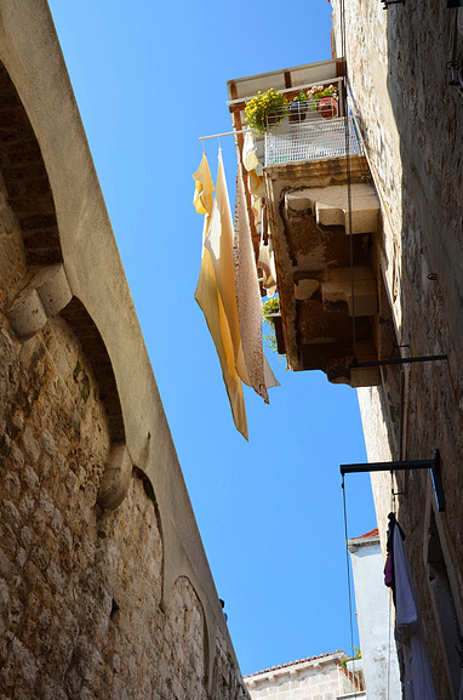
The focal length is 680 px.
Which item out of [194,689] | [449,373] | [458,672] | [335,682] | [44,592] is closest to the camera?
[44,592]

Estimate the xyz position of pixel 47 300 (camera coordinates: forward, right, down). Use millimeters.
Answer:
(3511, -946, -256)

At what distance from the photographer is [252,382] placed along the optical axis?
7796 mm

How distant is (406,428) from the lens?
20.7 ft

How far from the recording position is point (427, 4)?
385 cm

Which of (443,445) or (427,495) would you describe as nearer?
(443,445)

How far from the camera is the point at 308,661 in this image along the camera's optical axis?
19953 mm

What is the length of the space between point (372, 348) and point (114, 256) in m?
4.42

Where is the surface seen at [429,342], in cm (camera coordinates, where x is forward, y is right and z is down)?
(467, 135, -5)

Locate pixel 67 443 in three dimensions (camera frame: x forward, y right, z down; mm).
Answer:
(3911, -946, 537)

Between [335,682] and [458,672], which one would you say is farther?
[335,682]

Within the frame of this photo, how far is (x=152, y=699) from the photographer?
4977 millimetres

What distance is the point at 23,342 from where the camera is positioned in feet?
11.2

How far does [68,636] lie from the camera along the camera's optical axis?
3696 mm

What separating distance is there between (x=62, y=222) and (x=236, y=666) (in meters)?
6.62

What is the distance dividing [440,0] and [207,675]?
614 centimetres

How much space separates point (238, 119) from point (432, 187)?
686cm

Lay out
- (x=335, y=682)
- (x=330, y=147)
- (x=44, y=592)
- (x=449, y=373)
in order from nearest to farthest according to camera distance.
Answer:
(x=44, y=592) < (x=449, y=373) < (x=330, y=147) < (x=335, y=682)

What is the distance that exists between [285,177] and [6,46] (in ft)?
13.7

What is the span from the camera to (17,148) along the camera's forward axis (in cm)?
338

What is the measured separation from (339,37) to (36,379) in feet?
26.3

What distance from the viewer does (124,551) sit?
15.3 ft

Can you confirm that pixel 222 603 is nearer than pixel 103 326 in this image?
No
